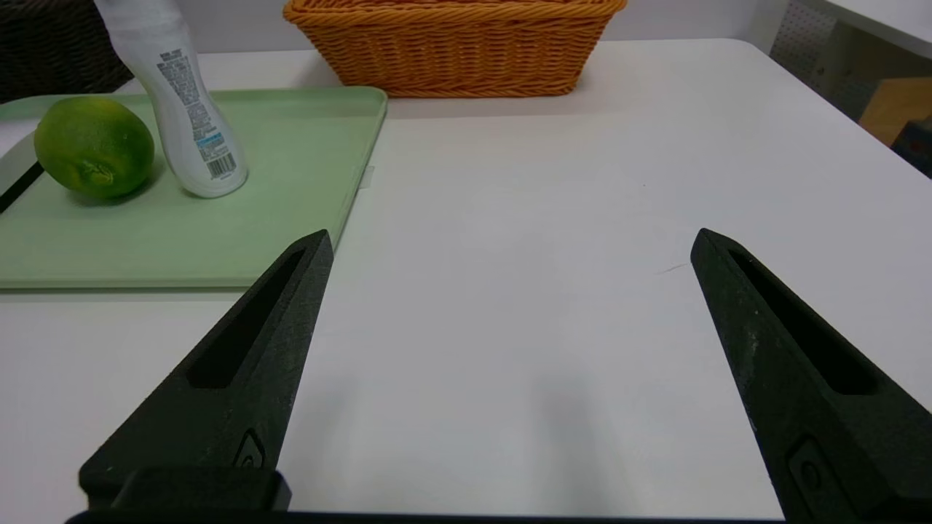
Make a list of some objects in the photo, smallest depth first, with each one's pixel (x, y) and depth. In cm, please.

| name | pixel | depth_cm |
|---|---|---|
| white plastic bottle | [151, 37] | 26.7 |
| green fruit | [97, 147] | 30.5 |
| green cutting board | [307, 152] | 38.3 |
| orange wicker basket | [401, 48] | 41.0 |
| dark brown wicker basket | [47, 46] | 43.2 |

